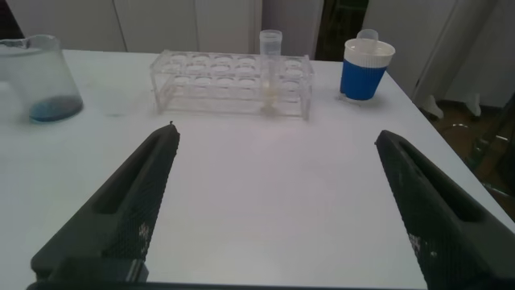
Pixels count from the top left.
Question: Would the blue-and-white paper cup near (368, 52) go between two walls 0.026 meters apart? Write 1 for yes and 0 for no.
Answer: 0

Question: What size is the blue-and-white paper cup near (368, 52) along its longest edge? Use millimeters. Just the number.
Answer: 96

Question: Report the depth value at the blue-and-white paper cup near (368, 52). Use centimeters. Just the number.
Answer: 40.5

